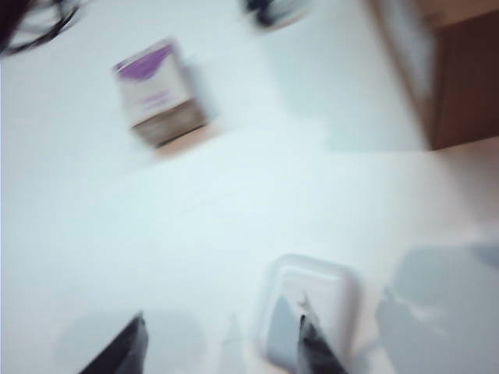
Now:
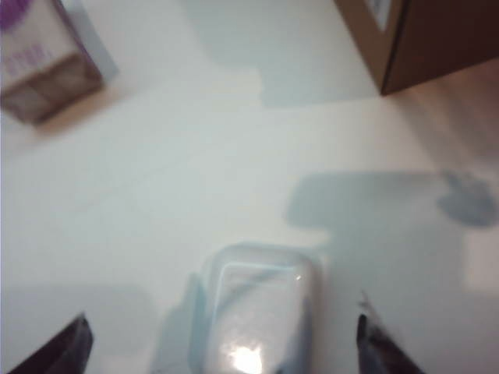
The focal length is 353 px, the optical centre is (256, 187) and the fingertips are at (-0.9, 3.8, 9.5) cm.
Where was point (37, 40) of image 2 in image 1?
[166, 87]
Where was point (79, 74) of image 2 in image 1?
[192, 114]
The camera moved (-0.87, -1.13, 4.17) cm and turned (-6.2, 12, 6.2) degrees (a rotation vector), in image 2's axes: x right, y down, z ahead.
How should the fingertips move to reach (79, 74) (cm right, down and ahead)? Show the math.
Match in image 1: (192, 114)
Lens distortion: small, but the shift is too small to rely on once the turn is undone
Depth by eye ≈ 19.8 cm
Right of the camera = (x - centre x) · depth / focal length = (79 - 256) · 19.8 / 353 = -9.9 cm
Down from the camera = (y - centre y) · depth / focal length = (74 - 187) · 19.8 / 353 = -6.3 cm
Offset = (right, down, depth) - fingertips = (-9.9, -6.3, 19.8) - (-0.9, 3.8, 9.5) = (-9.0, -10.1, 10.3) cm
Is that point where the fingertips would close? no
